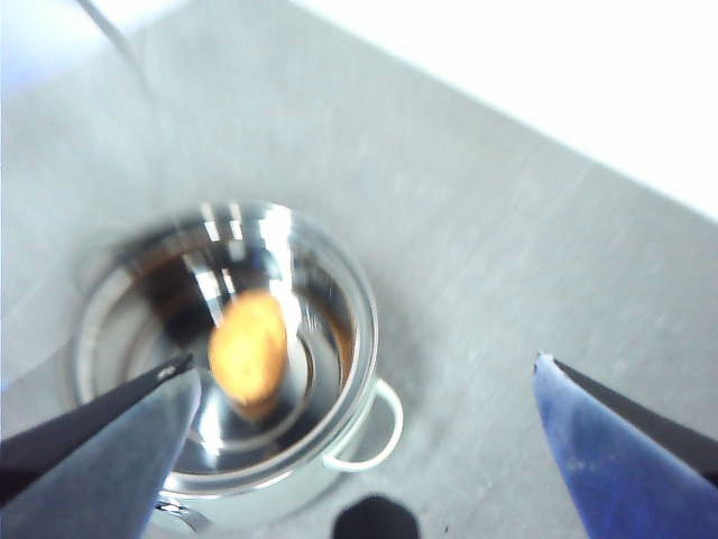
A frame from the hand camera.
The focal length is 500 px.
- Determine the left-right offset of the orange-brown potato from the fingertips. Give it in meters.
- left 0.10 metres
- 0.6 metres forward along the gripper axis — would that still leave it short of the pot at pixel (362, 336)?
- no
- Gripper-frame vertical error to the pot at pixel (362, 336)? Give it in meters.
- down 0.12 metres
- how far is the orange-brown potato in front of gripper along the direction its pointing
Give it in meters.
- 0.25 metres
